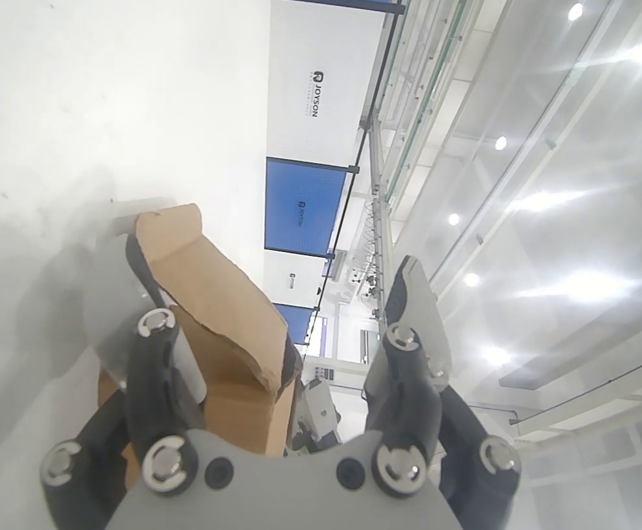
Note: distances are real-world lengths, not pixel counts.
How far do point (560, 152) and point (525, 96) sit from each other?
0.857 m

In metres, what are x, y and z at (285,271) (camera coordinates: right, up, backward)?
(-0.531, -0.100, -4.609)

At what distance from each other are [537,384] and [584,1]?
5683 mm

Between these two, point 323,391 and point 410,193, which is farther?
point 410,193

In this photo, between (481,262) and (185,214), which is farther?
(481,262)

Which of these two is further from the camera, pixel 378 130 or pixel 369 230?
pixel 369 230

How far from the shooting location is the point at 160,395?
0.069 m

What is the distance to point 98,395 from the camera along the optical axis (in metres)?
0.130

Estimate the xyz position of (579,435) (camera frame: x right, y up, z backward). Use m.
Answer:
(4.194, -2.765, -5.161)

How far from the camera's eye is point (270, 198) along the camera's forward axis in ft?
12.133

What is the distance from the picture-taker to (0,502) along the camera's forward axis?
3.17 inches

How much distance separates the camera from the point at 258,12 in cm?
32.3

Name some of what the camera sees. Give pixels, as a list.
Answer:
- carton (224, 319)

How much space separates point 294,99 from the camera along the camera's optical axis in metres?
2.844

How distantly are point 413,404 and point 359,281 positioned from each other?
748.4 cm

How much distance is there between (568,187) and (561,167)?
0.876 feet

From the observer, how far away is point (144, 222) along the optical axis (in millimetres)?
130

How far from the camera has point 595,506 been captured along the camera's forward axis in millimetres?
4458
